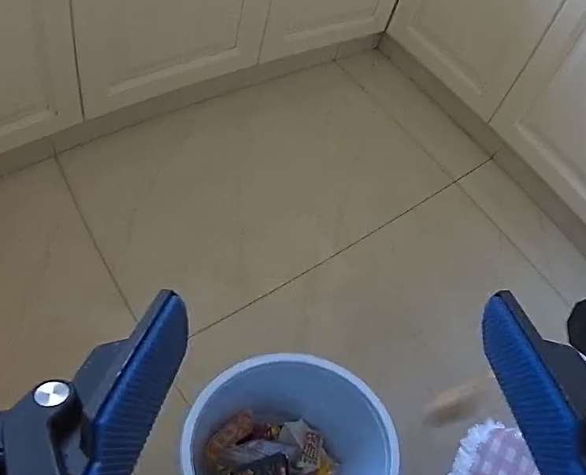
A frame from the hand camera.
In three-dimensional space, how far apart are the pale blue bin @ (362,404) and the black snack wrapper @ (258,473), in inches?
About 7.8 inches apart.

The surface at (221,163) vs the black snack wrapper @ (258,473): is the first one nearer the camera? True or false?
False

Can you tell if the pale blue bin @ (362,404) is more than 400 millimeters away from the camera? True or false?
True

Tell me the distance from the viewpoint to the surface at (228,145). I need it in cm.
105.2 centimeters, roughly.

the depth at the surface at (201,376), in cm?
The surface at (201,376) sits about 78.7 centimeters away.

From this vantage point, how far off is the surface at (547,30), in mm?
About 895 millimeters from the camera.

